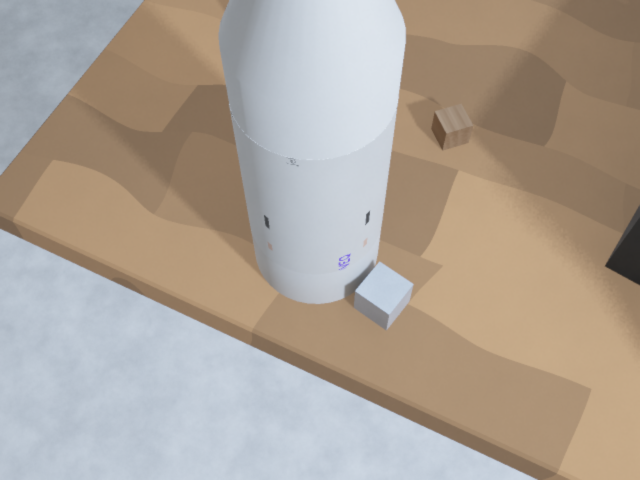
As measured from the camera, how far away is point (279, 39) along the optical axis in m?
0.276

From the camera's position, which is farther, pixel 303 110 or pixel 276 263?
pixel 276 263

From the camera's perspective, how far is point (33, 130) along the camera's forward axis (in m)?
1.586

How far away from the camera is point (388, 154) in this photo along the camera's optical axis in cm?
35.9

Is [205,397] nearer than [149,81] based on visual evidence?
No

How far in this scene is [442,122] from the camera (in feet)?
1.618

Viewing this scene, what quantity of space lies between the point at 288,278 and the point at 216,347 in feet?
3.127

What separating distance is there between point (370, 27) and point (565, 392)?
25.0cm

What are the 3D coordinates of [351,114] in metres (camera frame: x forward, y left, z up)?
(0.300, -0.012, 0.050)

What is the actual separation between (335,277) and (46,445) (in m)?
1.019

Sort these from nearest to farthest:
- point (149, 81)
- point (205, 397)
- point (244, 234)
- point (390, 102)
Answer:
point (390, 102)
point (244, 234)
point (149, 81)
point (205, 397)

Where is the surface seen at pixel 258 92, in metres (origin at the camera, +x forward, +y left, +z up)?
(0.292, 0.024, 0.057)

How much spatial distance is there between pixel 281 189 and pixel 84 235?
0.184 metres

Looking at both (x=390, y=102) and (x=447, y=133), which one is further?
(x=447, y=133)

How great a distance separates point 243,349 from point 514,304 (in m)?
0.947

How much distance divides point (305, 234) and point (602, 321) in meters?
0.193

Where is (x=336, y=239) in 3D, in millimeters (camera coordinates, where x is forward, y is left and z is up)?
(386, -8, 0)

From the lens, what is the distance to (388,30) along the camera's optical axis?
290 millimetres

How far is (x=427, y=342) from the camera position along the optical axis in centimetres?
44.1

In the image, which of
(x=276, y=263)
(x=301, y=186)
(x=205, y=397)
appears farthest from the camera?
(x=205, y=397)

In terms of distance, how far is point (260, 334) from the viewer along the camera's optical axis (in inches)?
17.52

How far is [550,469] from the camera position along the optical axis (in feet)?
1.336

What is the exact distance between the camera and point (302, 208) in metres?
0.357
